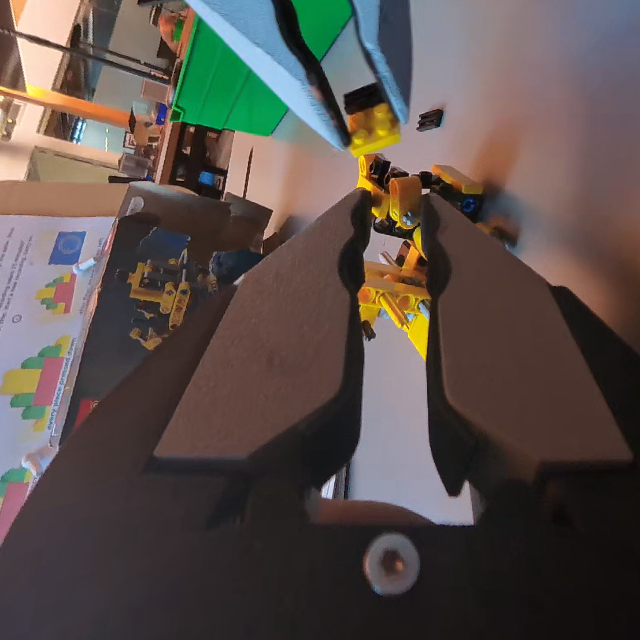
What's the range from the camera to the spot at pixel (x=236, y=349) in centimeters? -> 8.6cm
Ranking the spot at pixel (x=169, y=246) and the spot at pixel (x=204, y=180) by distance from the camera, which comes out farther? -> the spot at pixel (x=204, y=180)
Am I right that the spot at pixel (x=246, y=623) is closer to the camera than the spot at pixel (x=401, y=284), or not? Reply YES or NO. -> YES
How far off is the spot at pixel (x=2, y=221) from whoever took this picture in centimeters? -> 44.9cm
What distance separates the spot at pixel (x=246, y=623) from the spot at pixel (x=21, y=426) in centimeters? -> 40.6cm
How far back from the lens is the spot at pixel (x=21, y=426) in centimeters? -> 40.2cm
